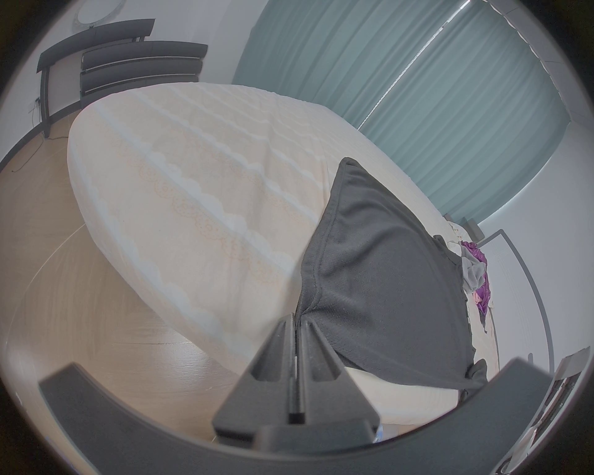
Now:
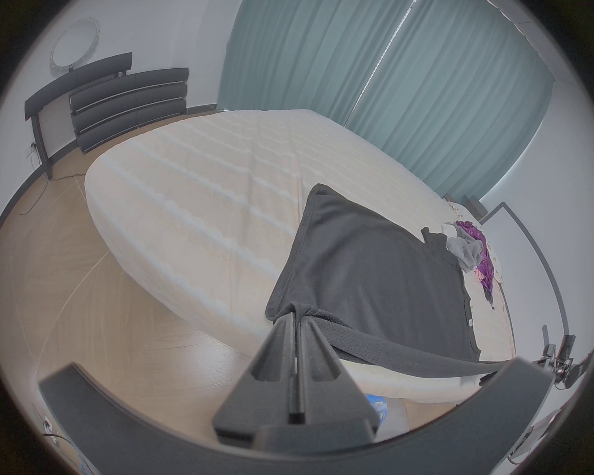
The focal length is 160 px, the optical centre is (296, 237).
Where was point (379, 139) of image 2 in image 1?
[389, 149]
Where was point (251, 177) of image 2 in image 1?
[269, 147]
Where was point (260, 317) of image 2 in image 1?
hidden
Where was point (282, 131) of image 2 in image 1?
[302, 116]
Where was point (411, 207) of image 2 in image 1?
[423, 219]
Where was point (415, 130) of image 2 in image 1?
[426, 145]
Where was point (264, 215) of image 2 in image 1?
[284, 194]
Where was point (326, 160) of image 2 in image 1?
[347, 154]
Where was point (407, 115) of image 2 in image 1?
[421, 130]
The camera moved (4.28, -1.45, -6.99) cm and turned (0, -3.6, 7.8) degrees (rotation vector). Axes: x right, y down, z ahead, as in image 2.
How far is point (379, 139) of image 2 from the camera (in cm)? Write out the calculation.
In image 1: (389, 149)
Lens distortion: too large to triangulate
Estimated depth ≈ 128.2 cm
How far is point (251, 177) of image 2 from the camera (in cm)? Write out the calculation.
In image 1: (269, 147)
Lens distortion: too large to triangulate
Estimated depth ≈ 30.4 cm
